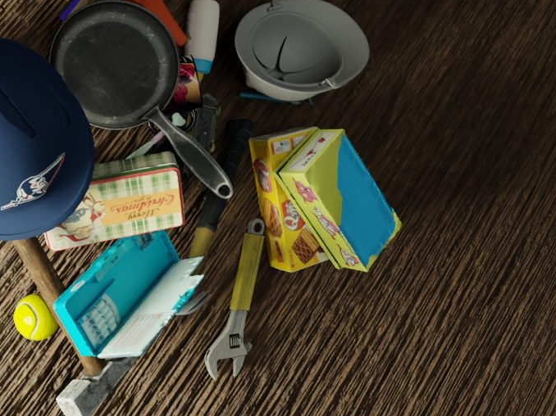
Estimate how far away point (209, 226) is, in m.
1.179
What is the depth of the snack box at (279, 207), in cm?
128.4
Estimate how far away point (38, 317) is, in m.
1.040
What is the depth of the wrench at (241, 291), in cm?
126.0
